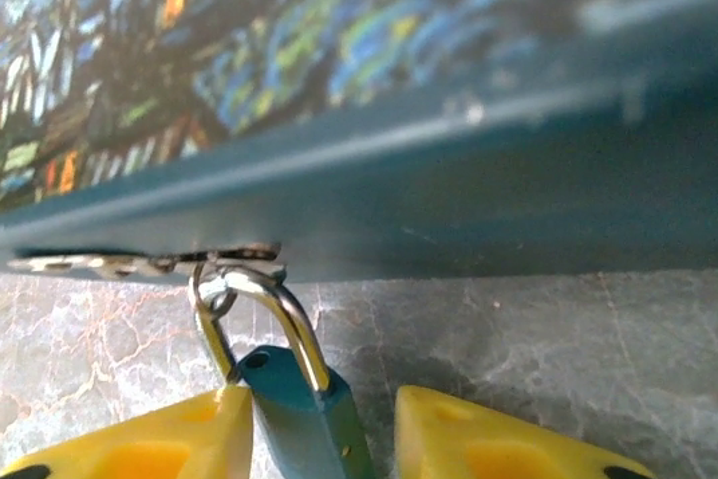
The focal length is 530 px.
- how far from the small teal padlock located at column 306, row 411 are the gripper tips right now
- ~1.1 cm
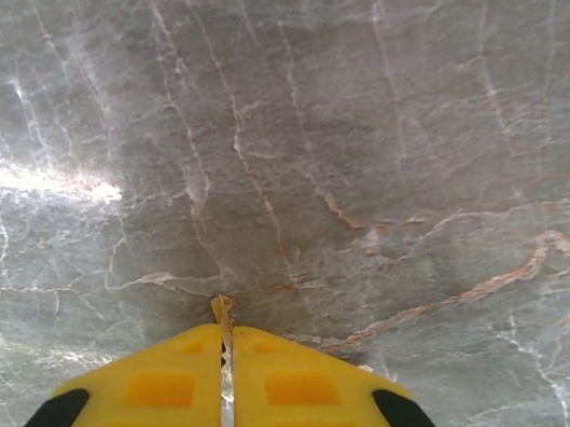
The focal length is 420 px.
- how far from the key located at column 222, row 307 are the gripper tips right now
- ~1.0 cm
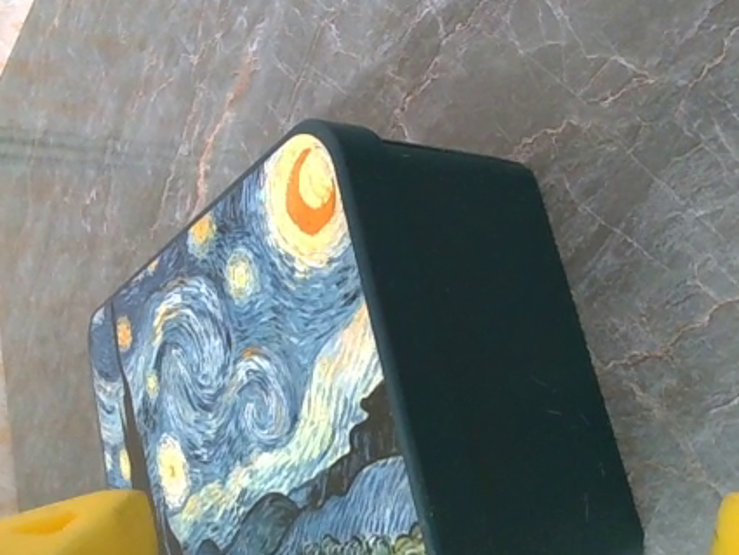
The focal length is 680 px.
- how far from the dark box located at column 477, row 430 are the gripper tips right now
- ~5.7 cm
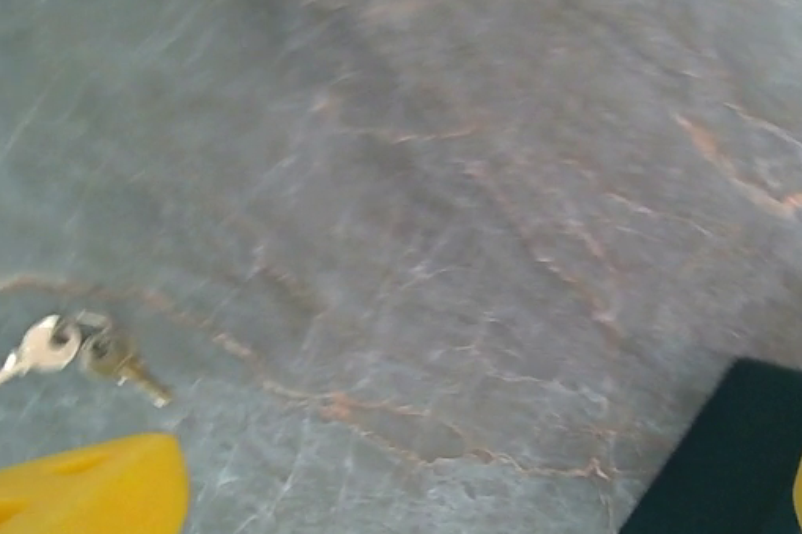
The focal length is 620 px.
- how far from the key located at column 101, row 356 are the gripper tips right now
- ~14.6 cm
